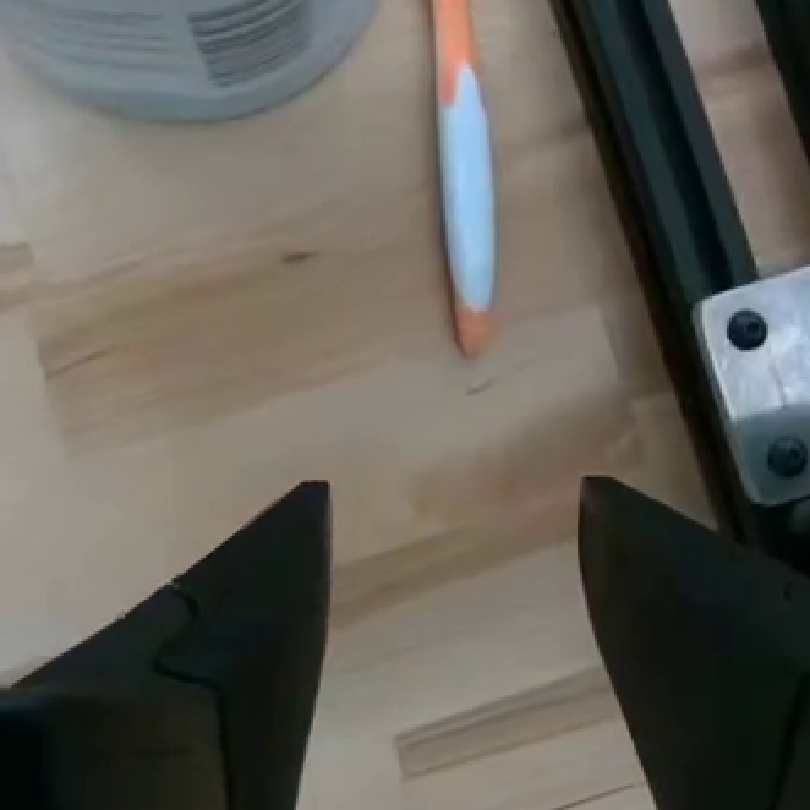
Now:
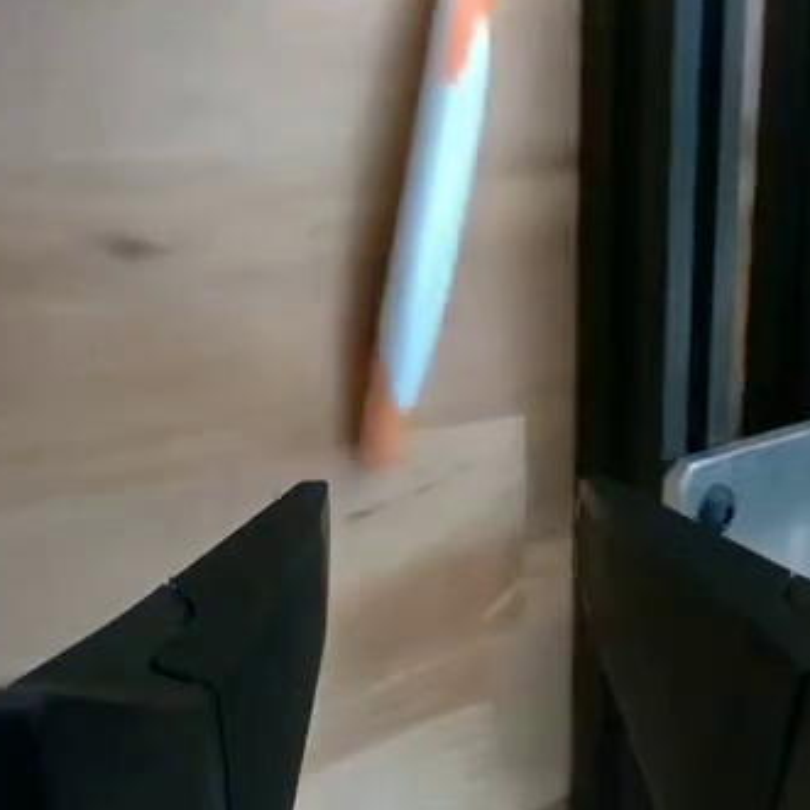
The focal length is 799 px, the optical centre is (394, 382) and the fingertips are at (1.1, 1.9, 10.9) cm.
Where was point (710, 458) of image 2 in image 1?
[730, 292]
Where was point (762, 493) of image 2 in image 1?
[804, 312]
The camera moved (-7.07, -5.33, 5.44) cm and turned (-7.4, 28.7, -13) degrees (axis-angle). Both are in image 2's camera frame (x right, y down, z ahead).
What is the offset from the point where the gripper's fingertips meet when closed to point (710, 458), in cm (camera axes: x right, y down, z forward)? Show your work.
In image 1: (730, 292)
Lens distortion: small
Without the rotation = (730, 292) rotated by (7.4, -28.7, 13) degrees = (339, 225)
Shift in x = 339 - 710 = -371 px
Pixels from centre = 339 - 394 = -55 px
Depth = (focal length * move right - pixels from centre * move ahead) / shift = (799 * (-7.07) - (-55) * 5.44) / (-371) = (-5648.93 - (-299.2)) / (-371) = -5349.73 / (-371) = 14.4 cm
Right of the camera = (x - centre x) * depth / focal length = (710 - 394) * 14.4 / 799 = 5.7 cm
Down from the camera = (y - centre y) * depth / focal length = (458 - 382) * 14.4 / 799 = 1.4 cm
From the fingertips = (right, down, depth) - fingertips = (5.7, 1.4, 14.4) - (1.1, 1.9, 10.9) = (4.6, -0.5, 3.5) cm
Would the fingertips close on that exact spot? no
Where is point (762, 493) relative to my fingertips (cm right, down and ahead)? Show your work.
In image 1: (804, 312)
Lens distortion: small
Without the rotation = (804, 312) rotated by (7.4, -28.7, 13) degrees = (393, 261)
Shift in x = 393 - 762 = -369 px
Pixels from centre = 393 - 394 = -1 px
Depth = (focal length * move right - pixels from centre * move ahead) / shift = (799 * (-7.07) - (-1) * 5.44) / (-369) = (-5648.93 - (-5.44)) / (-369) = -5643.49 / (-369) = 15.3 cm
Right of the camera = (x - centre x) * depth / focal length = (762 - 394) * 15.3 / 799 = 7.0 cm
Down from the camera = (y - centre y) * depth / focal length = (493 - 382) * 15.3 / 799 = 2.1 cm
From the fingertips = (right, down, depth) - fingertips = (7.0, 2.1, 15.3) - (1.1, 1.9, 10.9) = (5.9, 0.2, 4.4) cm
Would the fingertips close on that exact spot? no
